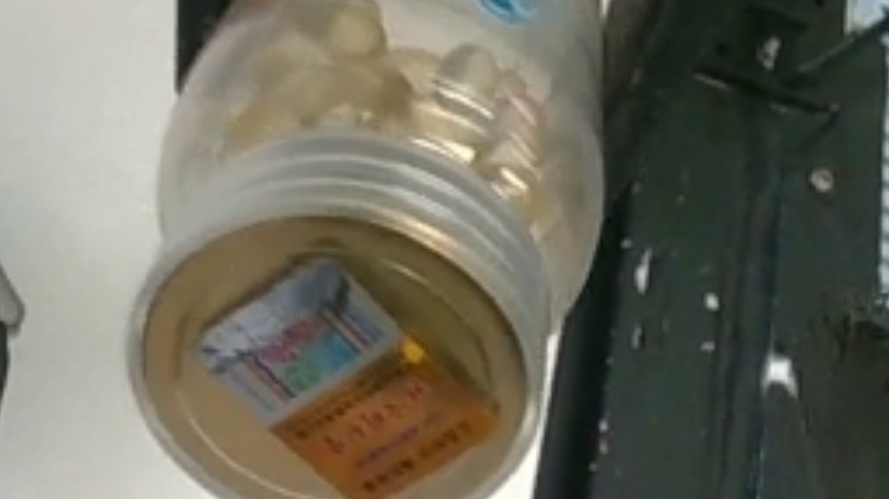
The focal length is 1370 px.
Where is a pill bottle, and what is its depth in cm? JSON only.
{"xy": [381, 148], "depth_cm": 12.7}
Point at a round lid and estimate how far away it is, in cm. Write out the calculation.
Location: (329, 375)
Opposite edges: (134, 375), (524, 375)
Size in pixels = 524 - 134 = 390 px
True size ≈ 3.7 cm
Depth = focal length · true size / size in pixels = 1370 · 3.7 / 390 = 13.0 cm
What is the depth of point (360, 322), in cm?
12.5
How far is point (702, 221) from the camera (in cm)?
50.9
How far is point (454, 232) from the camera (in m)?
0.121
